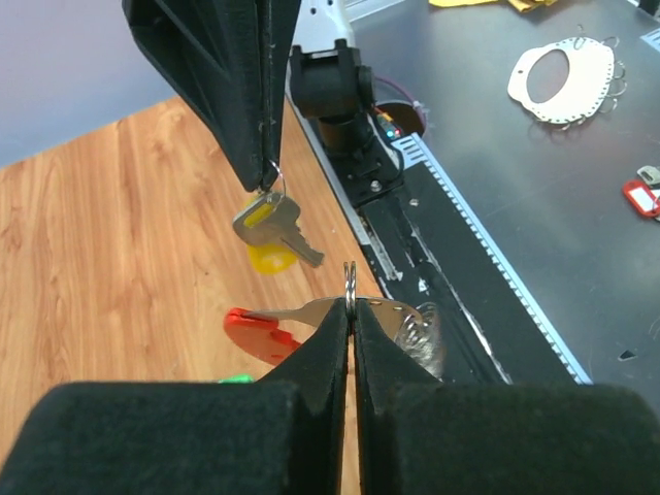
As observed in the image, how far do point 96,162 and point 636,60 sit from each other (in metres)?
0.771

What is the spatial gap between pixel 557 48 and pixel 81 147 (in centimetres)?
71.6

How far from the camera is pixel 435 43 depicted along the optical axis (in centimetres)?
65.9

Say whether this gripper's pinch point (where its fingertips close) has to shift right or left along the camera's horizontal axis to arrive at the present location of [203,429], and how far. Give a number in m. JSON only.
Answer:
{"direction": "left", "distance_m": 0.017}

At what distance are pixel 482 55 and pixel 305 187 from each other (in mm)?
323

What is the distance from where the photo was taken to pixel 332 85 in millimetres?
458

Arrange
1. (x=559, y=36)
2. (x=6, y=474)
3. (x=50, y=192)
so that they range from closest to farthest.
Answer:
(x=6, y=474)
(x=559, y=36)
(x=50, y=192)

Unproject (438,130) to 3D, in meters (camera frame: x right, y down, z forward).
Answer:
(0.141, -0.151, 0.569)

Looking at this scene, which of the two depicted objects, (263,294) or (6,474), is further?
(263,294)

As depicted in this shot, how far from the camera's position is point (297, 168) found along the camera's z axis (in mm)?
588

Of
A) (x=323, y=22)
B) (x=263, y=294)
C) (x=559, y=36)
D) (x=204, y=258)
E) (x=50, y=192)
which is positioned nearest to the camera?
(x=323, y=22)

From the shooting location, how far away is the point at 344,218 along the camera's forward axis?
21.00 inches

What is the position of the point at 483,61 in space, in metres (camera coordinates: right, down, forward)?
(0.217, -0.263, 0.618)

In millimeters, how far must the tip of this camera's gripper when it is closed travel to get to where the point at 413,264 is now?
341

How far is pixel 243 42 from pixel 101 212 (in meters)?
0.564

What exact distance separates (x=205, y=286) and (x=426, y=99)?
0.379 meters

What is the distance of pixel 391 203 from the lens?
0.526 metres

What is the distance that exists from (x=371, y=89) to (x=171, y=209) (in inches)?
12.03

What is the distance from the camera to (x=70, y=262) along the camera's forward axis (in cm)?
58.9

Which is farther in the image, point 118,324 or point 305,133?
point 305,133

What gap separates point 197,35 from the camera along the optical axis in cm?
15.0

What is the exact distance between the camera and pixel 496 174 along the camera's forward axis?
20.28 inches

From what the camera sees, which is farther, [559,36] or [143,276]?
[559,36]

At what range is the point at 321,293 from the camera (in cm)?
48.7

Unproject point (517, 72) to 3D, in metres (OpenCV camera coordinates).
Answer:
(0.253, -0.236, 0.588)

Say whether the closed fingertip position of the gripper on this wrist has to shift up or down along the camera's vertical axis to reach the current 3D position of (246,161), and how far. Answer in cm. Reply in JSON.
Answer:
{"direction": "up", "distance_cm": 5.0}

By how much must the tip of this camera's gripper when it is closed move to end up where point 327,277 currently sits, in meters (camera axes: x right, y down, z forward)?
(-0.010, 0.014, 0.346)
